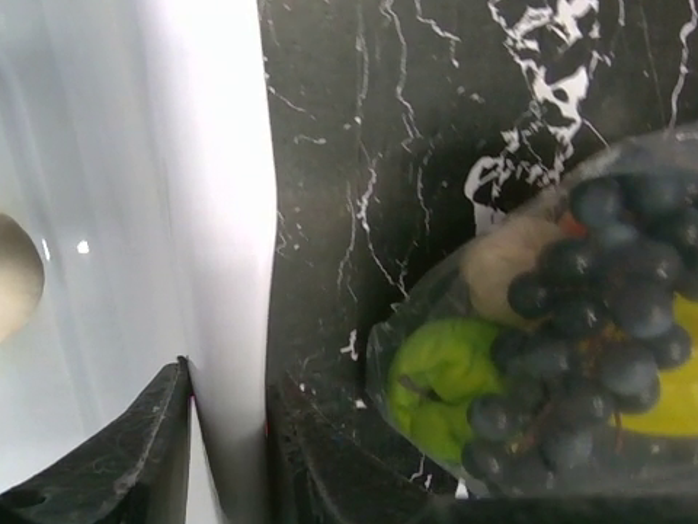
the spot at (332, 315) distance from lens: 29.7 centimeters.
the spot at (335, 498) distance from lens: 7.1 centimeters.
the spot at (111, 99) distance from lens: 22.5 centimeters.
the spot at (342, 275) distance from lens: 29.2 centimeters.
